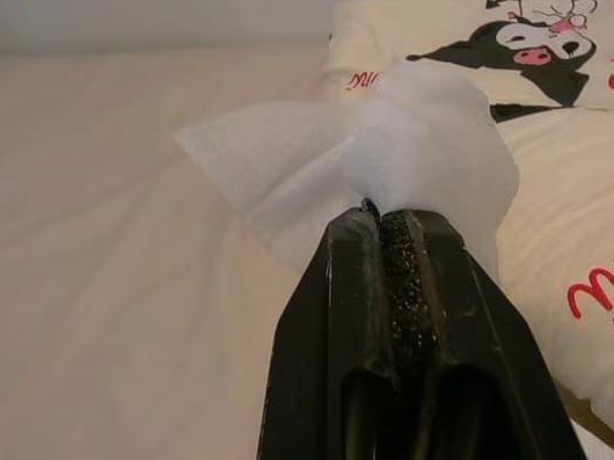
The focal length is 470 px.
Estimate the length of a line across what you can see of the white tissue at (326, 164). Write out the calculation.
Actual size: about 9.4 cm
Endpoints: (196, 160), (516, 170)
Size in the image = sqrt((516 - 196)^2 + (170 - 160)^2) = 320 px
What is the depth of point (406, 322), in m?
0.064
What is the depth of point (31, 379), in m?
0.361
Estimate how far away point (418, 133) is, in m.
0.108
